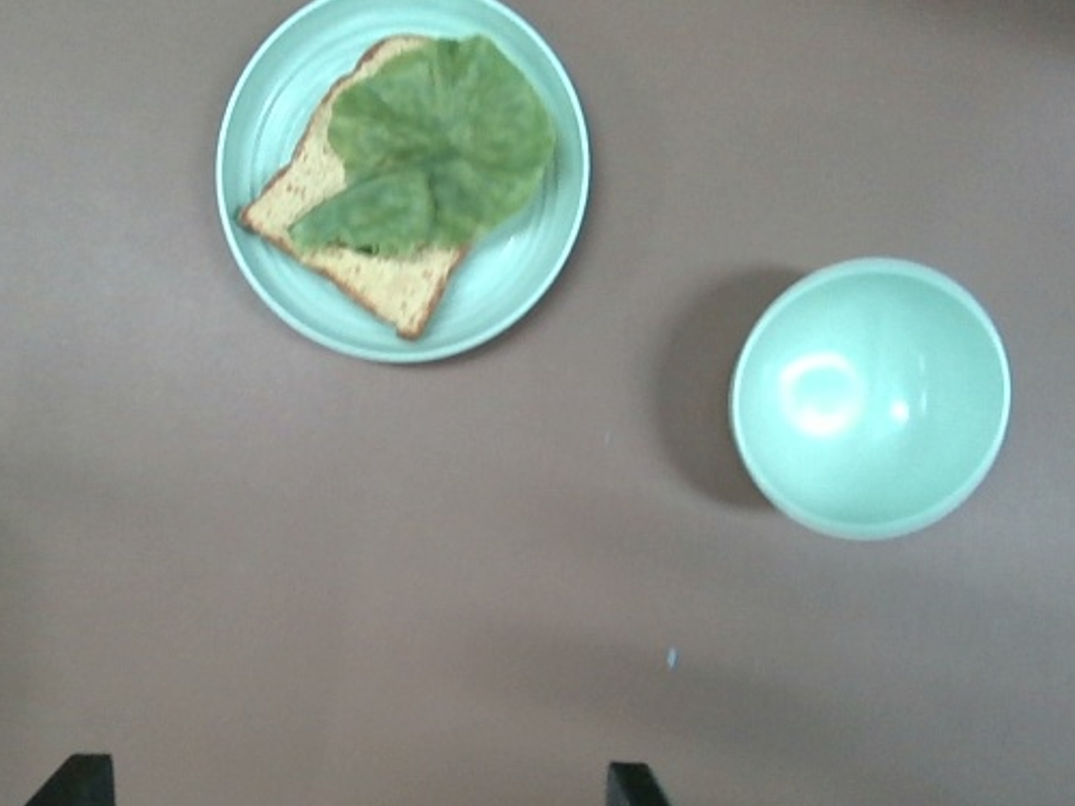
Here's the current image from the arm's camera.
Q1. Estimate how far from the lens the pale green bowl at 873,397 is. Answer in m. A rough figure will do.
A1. 0.45m

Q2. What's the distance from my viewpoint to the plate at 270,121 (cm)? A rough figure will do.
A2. 46cm

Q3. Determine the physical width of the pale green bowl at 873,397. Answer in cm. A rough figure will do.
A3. 13cm

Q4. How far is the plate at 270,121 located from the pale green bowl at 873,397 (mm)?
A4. 361mm

